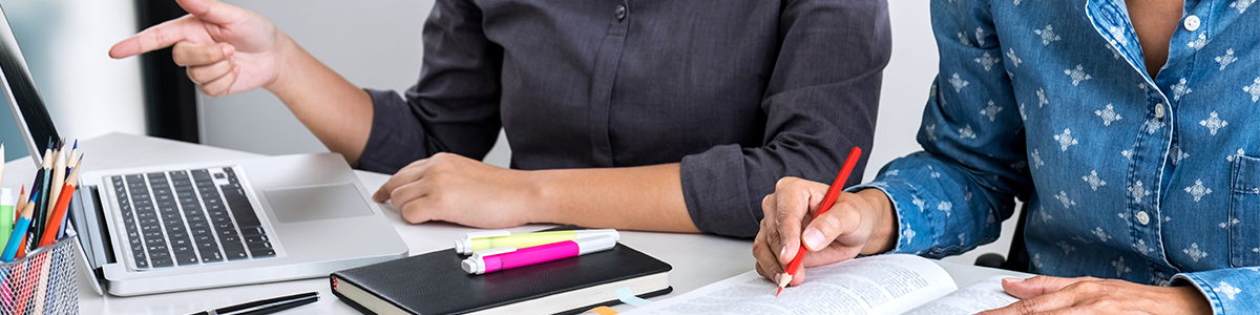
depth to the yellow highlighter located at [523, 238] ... 102.9 cm
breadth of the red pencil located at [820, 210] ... 0.6 cm
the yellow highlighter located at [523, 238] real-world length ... 13.2 cm
